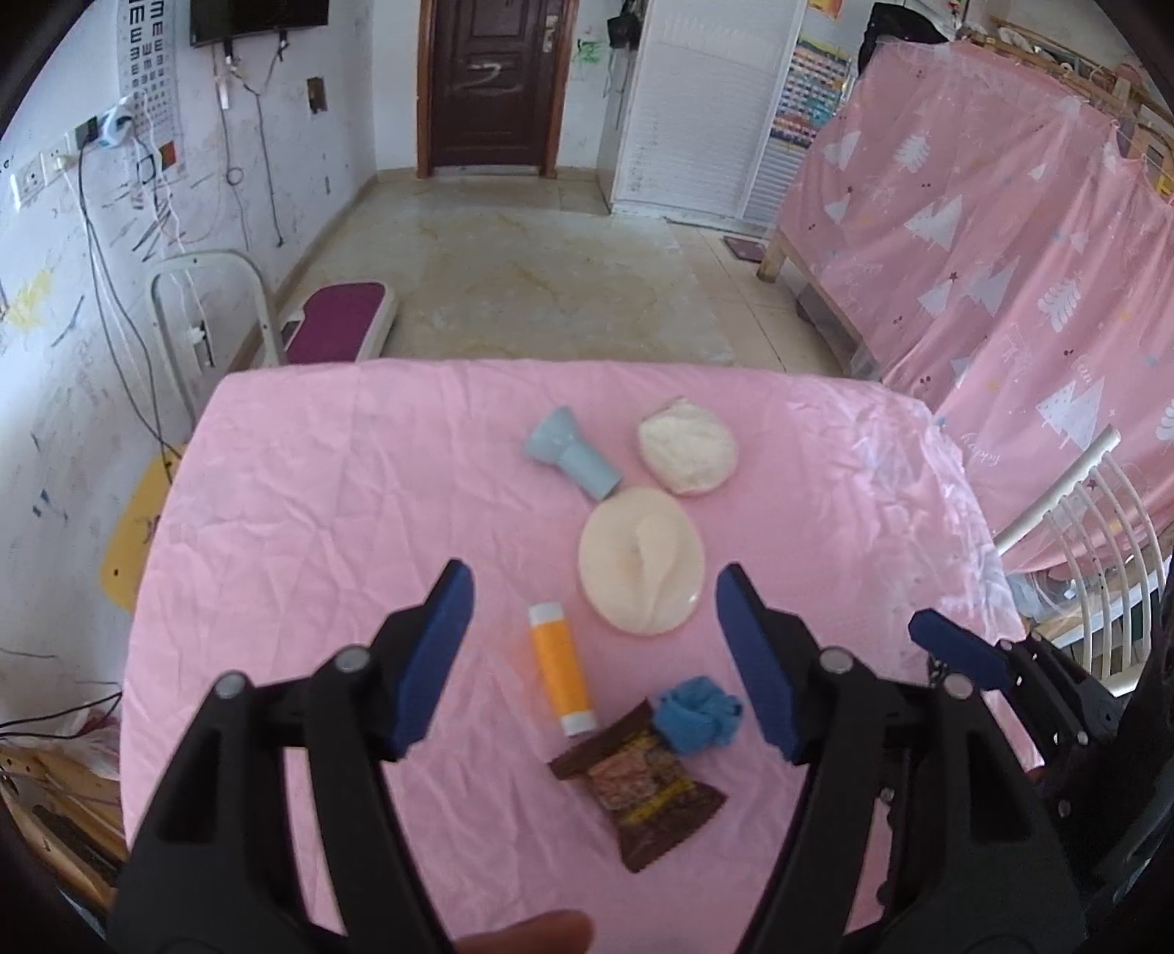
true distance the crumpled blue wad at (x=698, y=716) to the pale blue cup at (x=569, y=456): 0.135 meters
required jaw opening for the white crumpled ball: 0.052 meters
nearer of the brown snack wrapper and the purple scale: the brown snack wrapper
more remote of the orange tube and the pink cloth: the pink cloth
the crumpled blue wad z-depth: 0.145 meters
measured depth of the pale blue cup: 0.224 meters
